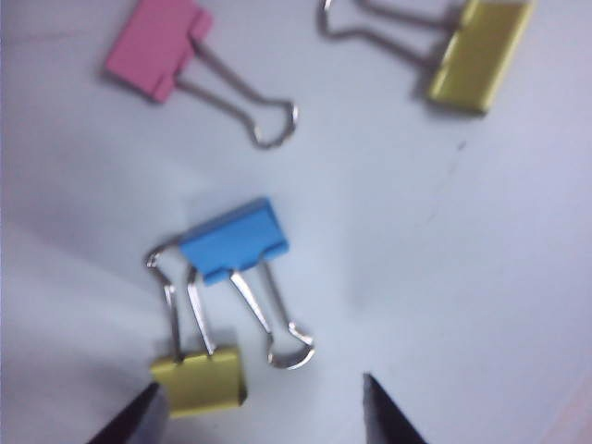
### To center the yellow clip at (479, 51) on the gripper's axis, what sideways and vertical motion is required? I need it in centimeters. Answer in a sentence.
The alignment correction needed for the yellow clip at (479, 51) in the end effector's frame is 5.1 centimeters to the right and 6.6 centimeters up.

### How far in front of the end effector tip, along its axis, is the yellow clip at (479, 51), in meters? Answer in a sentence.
Ignoring sideways offset, the yellow clip at (479, 51) is ahead of the fingertips along the gripper's pointing direction by 0.043 meters.

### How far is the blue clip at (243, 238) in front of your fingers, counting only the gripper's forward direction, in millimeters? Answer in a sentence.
The forward offset of the blue clip at (243, 238) from the gripper's fingertips along the tool axis is 30 millimeters.

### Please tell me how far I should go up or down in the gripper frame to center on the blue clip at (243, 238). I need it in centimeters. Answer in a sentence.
In the gripper's frame, the vertical correction needed to align with the blue clip at (243, 238) is 2.2 centimeters up.

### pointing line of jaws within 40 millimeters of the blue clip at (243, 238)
Yes

